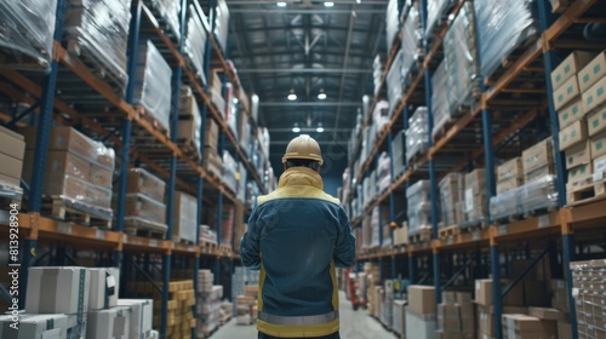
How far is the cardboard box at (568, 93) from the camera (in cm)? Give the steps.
Opposite edges: (576, 76), (555, 110)
Physical size ~ 29.9 cm
Size in pixels = sqrt((576 - 555)**2 + (110 - 76)**2) = 40 px
Focal length ~ 480 px
Depth = focal length * physical size / size in pixels = 480 * 29.9 / 40 = 358.8 cm
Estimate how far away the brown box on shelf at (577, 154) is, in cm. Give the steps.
Opposite edges: (565, 159), (590, 150)
Physical size ~ 19.5 cm
Size in pixels = sqrt((590 - 565)**2 + (159 - 150)**2) = 27 px
Depth = focal length * physical size / size in pixels = 480 * 19.5 / 27 = 346.7 cm
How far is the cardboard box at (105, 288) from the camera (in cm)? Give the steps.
Opposite edges: (103, 267), (103, 308)
Physical size ~ 34.0 cm
Size in pixels = 308 - 267 = 41 px
Depth = focal length * physical size / size in pixels = 480 * 34.0 / 41 = 398.0 cm
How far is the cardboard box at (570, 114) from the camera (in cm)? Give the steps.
Opposite edges: (581, 99), (560, 129)
Physical size ~ 26.9 cm
Size in pixels = sqrt((581 - 560)**2 + (129 - 99)**2) = 37 px
Depth = focal length * physical size / size in pixels = 480 * 26.9 / 37 = 349.0 cm
